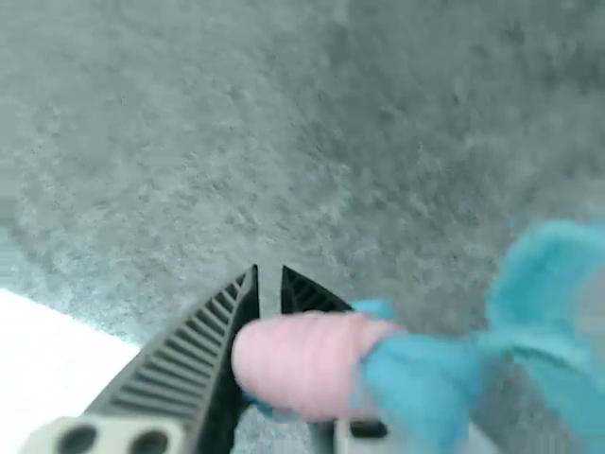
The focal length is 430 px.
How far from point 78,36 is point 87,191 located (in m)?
0.092

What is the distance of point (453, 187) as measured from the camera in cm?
23.1

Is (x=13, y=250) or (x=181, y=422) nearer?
(x=181, y=422)

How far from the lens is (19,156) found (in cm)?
26.3

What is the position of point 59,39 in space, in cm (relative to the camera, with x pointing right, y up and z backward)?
(-14.5, 11.4, -25.5)

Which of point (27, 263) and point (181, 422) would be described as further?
point (27, 263)

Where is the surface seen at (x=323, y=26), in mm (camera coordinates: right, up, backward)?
(12, 111, -236)

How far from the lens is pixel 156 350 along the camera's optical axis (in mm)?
93

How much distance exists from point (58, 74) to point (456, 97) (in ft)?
0.757

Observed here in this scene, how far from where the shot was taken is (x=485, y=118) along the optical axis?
227 millimetres

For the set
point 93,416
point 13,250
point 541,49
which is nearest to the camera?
point 93,416

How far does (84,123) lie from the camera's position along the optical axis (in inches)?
10.06

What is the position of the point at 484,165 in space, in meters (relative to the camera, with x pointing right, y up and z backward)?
(0.097, 0.034, -0.228)

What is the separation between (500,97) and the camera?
0.740 ft

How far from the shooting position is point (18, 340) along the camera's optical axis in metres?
0.272

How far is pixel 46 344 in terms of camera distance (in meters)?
0.269

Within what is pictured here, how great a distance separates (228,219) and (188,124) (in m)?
0.060

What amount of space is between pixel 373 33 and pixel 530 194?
12.0 centimetres

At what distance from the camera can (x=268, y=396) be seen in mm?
82

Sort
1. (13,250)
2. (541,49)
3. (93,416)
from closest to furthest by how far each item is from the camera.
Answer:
(93,416), (541,49), (13,250)

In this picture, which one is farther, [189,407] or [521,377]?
[521,377]

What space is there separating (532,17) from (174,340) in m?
0.236

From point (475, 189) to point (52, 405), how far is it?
0.946 feet
